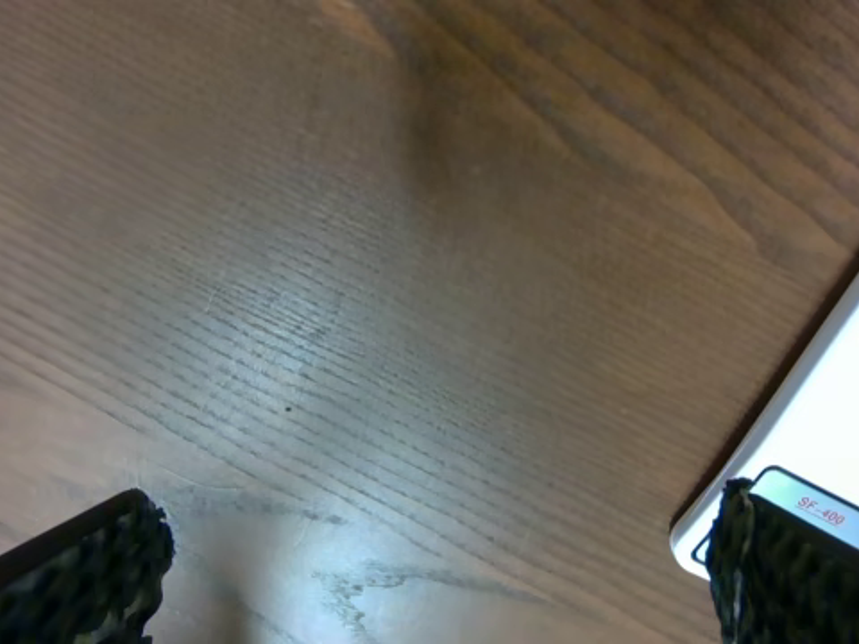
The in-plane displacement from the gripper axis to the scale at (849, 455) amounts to 16.3 cm right and 7.6 cm down.
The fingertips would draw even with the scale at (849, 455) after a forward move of 11.3 cm.
